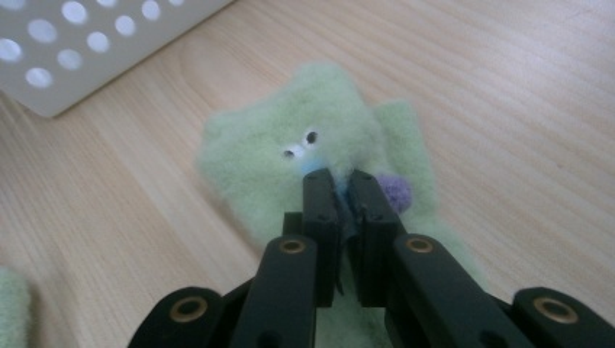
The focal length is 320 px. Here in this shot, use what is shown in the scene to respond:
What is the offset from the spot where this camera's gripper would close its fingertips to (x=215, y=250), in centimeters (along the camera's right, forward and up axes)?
(-4.5, 1.1, -2.3)

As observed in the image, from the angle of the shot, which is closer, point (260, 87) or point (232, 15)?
point (260, 87)

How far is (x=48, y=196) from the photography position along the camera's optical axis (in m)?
0.141

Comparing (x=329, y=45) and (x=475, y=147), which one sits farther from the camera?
(x=329, y=45)

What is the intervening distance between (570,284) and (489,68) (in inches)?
4.02

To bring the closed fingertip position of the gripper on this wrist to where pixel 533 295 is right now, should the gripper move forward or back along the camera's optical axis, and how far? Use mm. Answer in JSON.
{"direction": "back", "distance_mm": 55}

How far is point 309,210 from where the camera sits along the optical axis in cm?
8.0

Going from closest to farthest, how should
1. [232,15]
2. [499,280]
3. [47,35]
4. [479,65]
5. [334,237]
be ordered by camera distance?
[334,237]
[499,280]
[47,35]
[479,65]
[232,15]

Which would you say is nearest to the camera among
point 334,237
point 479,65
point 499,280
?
point 334,237

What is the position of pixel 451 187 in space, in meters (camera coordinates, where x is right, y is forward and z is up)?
(0.059, 0.127, -0.006)

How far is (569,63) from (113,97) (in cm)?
23.1

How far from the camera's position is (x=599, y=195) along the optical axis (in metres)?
0.121

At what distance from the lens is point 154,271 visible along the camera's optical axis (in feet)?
0.397

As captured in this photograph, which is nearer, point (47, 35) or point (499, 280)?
point (499, 280)

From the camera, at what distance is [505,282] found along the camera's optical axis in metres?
0.109

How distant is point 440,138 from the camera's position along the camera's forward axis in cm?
13.9

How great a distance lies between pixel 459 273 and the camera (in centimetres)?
6.1

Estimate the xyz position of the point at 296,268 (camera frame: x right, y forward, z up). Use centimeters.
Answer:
(-0.2, 6.3, -1.9)

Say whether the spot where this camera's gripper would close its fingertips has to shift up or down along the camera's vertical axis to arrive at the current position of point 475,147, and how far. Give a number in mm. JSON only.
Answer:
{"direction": "up", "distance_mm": 18}

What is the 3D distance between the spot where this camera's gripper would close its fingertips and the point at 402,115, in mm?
48

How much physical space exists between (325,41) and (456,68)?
0.069 meters

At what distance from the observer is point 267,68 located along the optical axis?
167 millimetres

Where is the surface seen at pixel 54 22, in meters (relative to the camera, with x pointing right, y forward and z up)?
(-0.106, 0.131, 0.064)

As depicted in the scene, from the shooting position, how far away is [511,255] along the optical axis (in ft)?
0.371

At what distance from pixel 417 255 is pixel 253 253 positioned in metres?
0.061

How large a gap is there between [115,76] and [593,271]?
8.90 inches
